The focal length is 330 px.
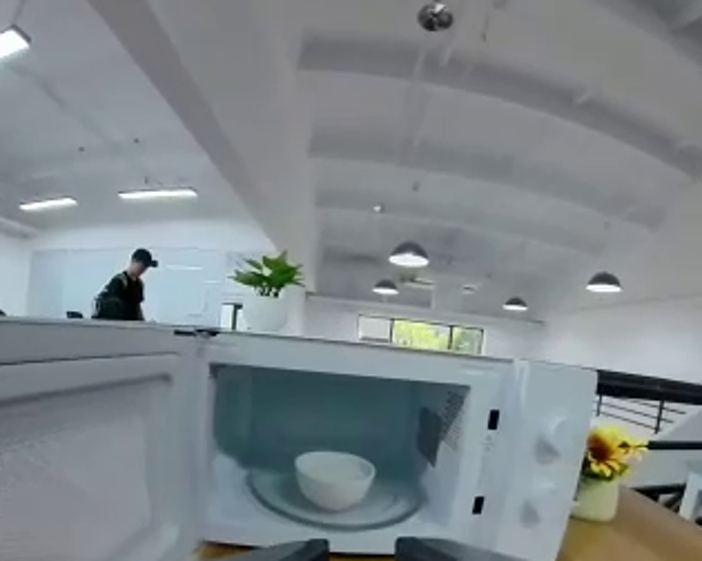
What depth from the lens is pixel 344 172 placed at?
15.624 feet

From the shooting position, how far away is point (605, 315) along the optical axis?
5117mm

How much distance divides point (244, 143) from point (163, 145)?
216.7 cm

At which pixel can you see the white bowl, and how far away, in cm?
[330,477], 34.2 cm

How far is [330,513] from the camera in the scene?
1.066 feet

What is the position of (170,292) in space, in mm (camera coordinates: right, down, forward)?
(-2733, 82, 4873)

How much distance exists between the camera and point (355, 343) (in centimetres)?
33.1

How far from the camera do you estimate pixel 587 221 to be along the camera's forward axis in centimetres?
472.2

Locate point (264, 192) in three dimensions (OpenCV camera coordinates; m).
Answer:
(-0.763, -0.799, 3.054)

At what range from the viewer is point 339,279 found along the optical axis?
21.377 ft

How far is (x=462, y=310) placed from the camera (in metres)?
6.44

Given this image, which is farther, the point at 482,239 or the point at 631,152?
the point at 482,239

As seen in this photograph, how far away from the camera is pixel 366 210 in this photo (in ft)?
17.90

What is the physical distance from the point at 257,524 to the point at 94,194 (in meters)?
5.84

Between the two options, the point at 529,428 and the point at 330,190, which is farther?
the point at 330,190

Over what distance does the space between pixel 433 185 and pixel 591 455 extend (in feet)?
15.41

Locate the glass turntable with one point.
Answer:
(293, 510)

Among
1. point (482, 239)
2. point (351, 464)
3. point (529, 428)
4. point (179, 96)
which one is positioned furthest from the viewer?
point (482, 239)

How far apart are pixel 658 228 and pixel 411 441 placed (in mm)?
6295
